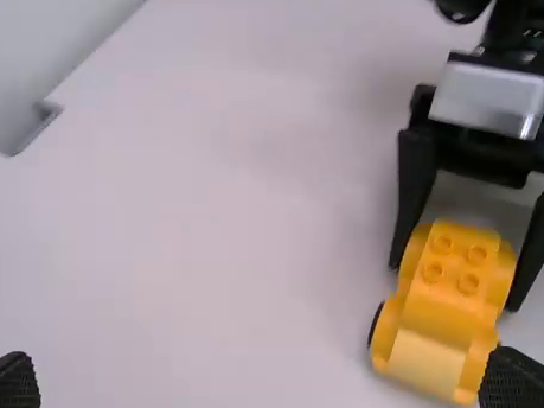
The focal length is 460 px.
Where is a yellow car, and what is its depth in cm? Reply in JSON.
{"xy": [443, 311], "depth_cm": 21.8}
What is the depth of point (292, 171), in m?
0.340
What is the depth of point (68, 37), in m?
0.460
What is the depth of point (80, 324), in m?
0.294
